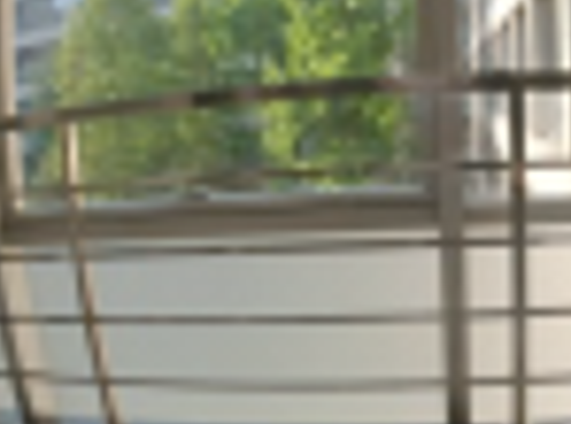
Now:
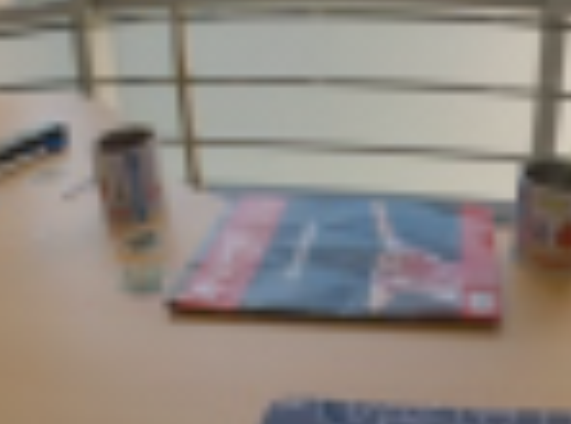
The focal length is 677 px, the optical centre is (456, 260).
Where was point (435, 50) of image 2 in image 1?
[335, 279]
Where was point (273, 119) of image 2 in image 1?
[183, 358]
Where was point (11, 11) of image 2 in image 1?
out of view
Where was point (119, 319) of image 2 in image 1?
out of view
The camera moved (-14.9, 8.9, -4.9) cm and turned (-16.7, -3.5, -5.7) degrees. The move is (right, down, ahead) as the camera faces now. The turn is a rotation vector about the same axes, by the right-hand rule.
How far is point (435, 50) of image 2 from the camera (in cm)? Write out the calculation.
Same point in image 1: (335, 279)
Lens distortion: too large to triangulate
Depth by eye ≈ 192.6 cm
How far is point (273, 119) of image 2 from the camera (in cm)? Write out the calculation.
Same point in image 1: (183, 358)
Lens distortion: too large to triangulate
Depth by eye ≈ 207.7 cm
